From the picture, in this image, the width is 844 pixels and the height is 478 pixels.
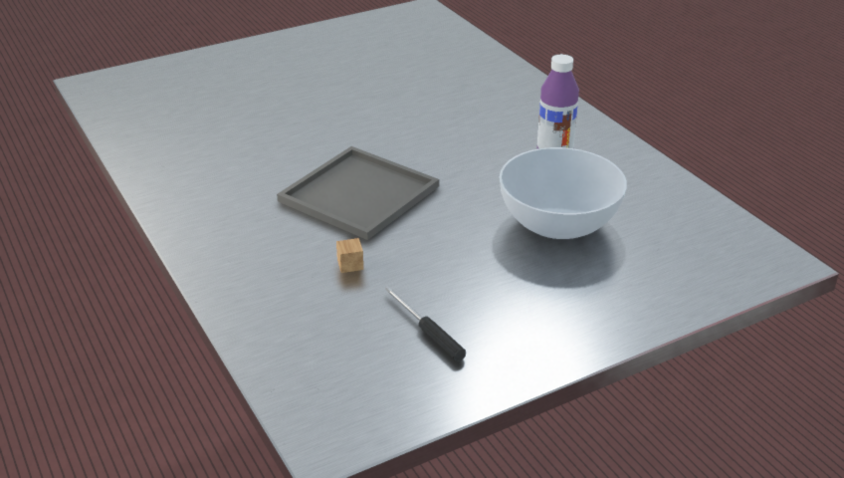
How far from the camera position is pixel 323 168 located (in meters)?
1.509

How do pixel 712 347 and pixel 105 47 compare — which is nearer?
pixel 712 347

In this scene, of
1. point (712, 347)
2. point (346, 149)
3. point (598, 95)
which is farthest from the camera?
point (598, 95)

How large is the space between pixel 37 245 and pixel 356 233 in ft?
5.551

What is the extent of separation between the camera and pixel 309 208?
142.3 cm

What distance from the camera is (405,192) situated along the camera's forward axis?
1.470 meters

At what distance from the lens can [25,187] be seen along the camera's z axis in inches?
119.34

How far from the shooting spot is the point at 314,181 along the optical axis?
1.494 meters

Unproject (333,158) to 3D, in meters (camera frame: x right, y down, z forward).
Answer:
(-0.128, -0.117, 1.528)

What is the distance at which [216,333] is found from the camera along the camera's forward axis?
1227 mm

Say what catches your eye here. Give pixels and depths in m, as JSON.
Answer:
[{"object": "screwdriver", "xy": [434, 331], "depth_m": 1.204}, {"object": "tray", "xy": [358, 191], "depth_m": 1.472}]

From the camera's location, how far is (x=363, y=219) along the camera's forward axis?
141.5 centimetres

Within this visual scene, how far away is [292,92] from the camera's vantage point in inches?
68.00

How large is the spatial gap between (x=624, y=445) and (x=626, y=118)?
1.445 meters

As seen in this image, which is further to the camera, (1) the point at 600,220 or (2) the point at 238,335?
(1) the point at 600,220

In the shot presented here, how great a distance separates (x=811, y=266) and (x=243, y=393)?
0.726 m

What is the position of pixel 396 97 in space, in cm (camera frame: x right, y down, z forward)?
(-4.1, -23.1, 171.2)

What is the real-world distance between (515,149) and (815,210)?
1.658 meters
